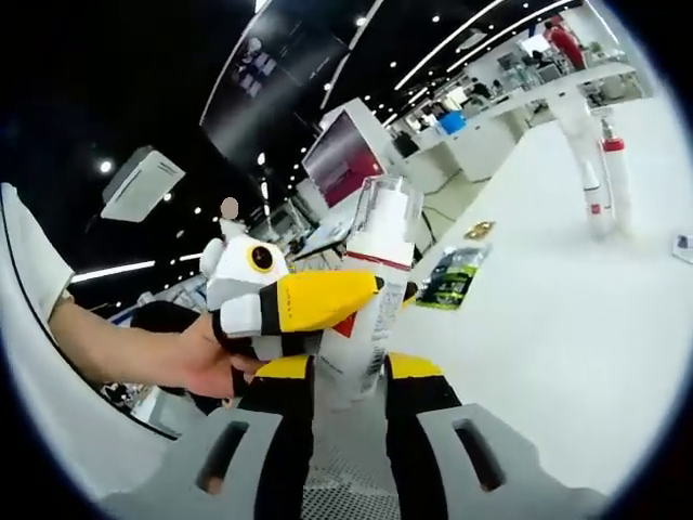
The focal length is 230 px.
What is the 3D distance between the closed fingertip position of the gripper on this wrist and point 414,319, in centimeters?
26.3

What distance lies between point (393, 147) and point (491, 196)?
374.8 cm

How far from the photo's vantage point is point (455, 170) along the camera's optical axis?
3.463 m

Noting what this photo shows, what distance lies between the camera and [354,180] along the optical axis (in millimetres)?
665

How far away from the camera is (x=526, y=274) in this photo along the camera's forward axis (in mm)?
253

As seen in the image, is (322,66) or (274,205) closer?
(322,66)

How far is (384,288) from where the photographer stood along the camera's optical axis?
9.6 cm

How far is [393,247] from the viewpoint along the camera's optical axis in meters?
0.099

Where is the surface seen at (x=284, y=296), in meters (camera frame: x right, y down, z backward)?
(-0.029, 0.018, -0.099)

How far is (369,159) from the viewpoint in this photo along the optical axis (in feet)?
1.889

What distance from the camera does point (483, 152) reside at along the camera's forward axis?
223.9cm

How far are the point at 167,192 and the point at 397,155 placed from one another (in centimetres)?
377.9

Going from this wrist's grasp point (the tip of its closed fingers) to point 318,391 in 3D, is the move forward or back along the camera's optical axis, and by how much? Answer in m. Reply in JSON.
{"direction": "back", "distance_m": 0.027}

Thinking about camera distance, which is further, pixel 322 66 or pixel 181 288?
pixel 181 288

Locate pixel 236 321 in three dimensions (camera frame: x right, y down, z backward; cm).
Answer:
(-6.2, 3.7, -11.3)

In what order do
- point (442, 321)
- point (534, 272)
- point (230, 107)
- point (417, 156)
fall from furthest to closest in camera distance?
point (417, 156), point (230, 107), point (442, 321), point (534, 272)

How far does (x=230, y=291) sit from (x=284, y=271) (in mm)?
54

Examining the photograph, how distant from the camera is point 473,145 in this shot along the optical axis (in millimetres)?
2273

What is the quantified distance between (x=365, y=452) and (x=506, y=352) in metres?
0.198

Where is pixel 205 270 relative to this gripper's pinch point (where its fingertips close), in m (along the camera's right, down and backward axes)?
(-0.147, -0.041, -0.059)

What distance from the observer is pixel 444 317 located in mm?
316

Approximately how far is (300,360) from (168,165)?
282.4 centimetres

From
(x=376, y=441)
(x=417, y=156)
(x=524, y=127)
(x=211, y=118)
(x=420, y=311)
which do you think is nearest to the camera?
(x=376, y=441)

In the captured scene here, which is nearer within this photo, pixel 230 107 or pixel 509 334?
pixel 509 334

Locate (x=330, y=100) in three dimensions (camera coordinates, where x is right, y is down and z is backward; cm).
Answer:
(-35.9, -316.3, -388.1)

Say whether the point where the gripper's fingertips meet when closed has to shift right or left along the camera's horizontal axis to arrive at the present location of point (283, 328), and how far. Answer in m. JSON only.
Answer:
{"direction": "left", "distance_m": 0.041}

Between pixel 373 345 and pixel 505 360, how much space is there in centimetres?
19.9
